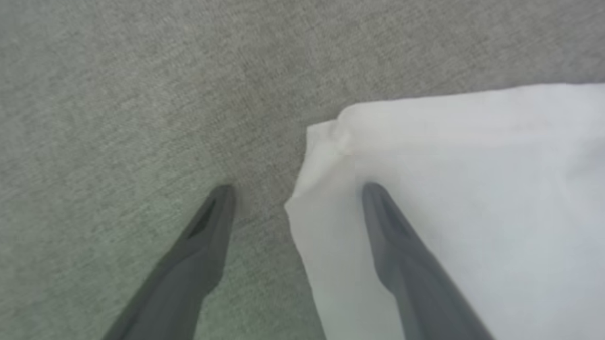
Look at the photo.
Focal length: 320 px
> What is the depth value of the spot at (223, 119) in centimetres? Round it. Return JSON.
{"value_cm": 11}
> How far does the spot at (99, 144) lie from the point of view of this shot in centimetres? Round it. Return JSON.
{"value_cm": 11}
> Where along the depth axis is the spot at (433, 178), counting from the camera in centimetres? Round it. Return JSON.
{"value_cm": 11}
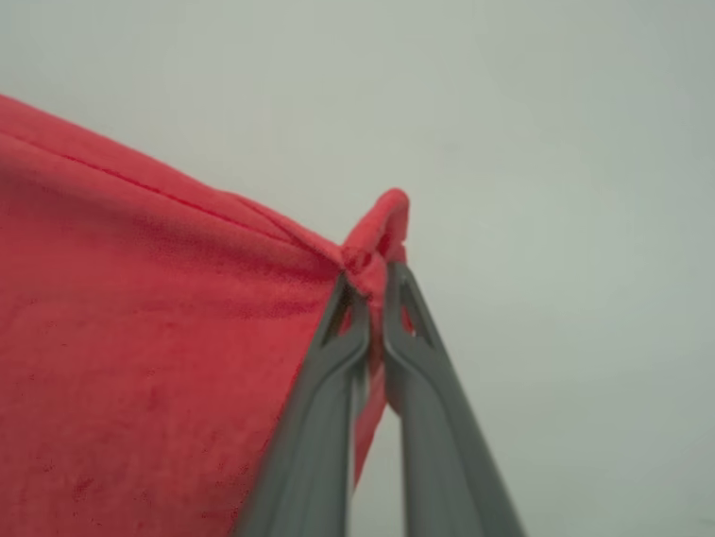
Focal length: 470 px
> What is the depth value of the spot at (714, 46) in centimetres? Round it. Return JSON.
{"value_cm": 29}
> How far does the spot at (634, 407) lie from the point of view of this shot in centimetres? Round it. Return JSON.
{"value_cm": 38}
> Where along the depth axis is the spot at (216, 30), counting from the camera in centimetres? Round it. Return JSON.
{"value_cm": 33}
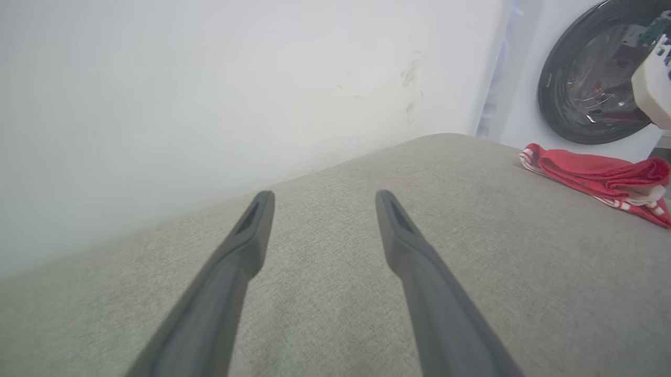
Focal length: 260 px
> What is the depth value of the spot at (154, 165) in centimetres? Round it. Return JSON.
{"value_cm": 40}
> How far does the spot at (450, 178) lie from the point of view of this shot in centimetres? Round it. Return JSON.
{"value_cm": 39}
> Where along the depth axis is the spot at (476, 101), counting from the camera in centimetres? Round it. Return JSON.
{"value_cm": 97}
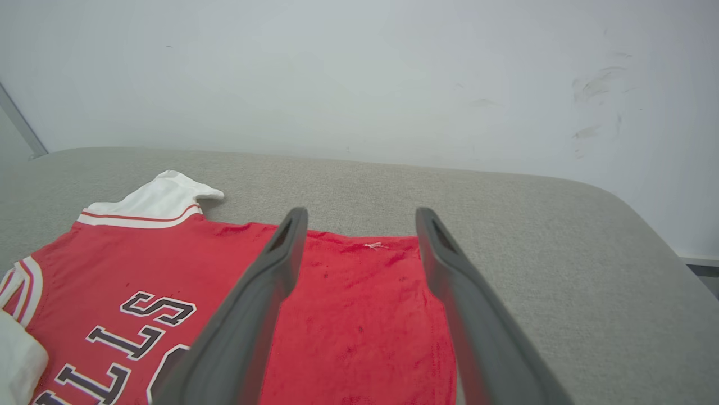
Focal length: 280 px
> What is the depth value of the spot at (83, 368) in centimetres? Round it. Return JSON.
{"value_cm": 20}
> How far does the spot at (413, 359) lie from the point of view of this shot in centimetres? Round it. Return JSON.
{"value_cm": 21}
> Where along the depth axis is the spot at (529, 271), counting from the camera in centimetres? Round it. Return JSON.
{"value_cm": 28}
